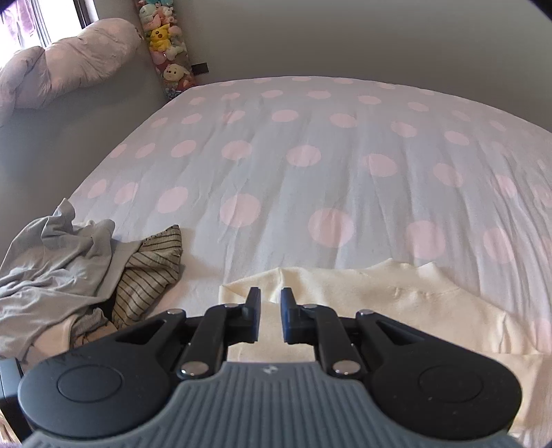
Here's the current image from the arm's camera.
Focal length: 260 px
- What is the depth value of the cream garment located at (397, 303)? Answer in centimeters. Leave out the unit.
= 27.9
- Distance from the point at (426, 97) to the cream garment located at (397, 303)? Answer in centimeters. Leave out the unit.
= 73.1
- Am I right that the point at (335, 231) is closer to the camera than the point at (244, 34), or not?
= Yes
